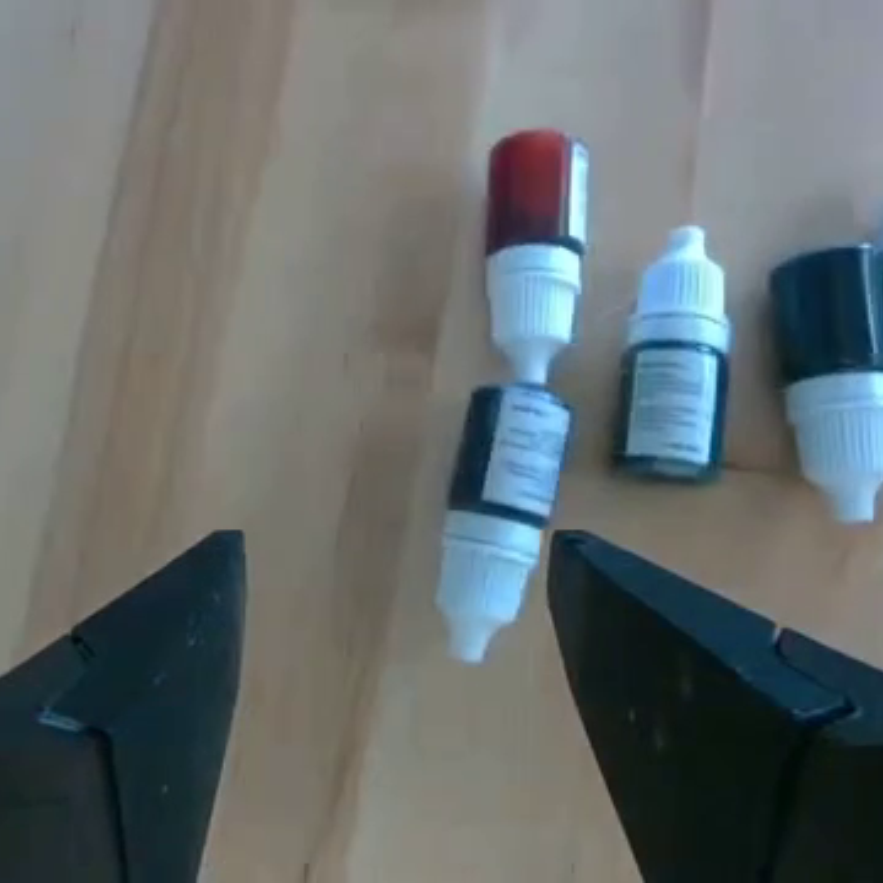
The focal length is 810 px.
<question>The white cap located at 842,405, left of the hand or right of it?</question>
<answer>I'm going with right.</answer>
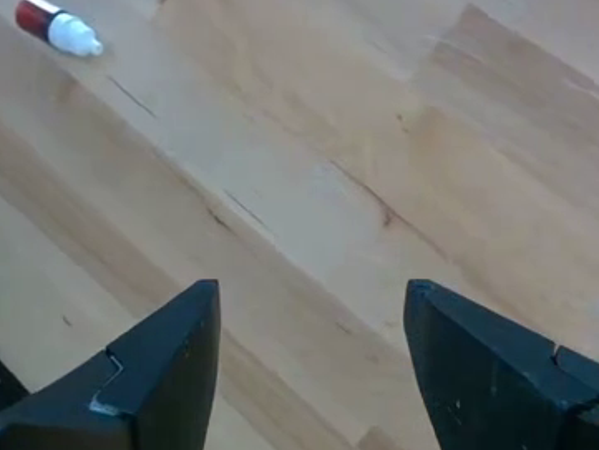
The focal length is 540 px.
<question>The white cap located at 70,35, left of the hand or right of it?</question>
<answer>I'm going with left.</answer>
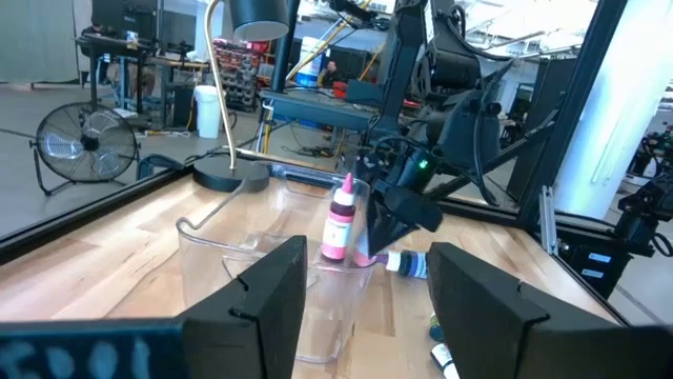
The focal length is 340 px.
<question>The white label located at 428,17, left of the hand or right of it?</question>
<answer>I'm going with right.</answer>
